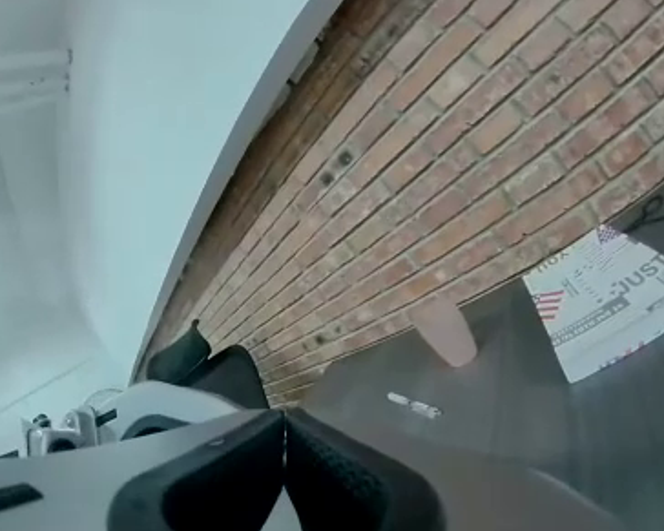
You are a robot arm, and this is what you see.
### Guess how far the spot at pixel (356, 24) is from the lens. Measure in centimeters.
49.7

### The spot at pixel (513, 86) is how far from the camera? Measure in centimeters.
42.5

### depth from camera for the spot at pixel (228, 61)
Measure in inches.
20.7

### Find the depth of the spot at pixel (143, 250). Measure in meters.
1.094

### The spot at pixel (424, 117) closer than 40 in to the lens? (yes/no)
Yes.

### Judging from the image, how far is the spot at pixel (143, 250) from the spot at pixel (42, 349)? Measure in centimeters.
337.6

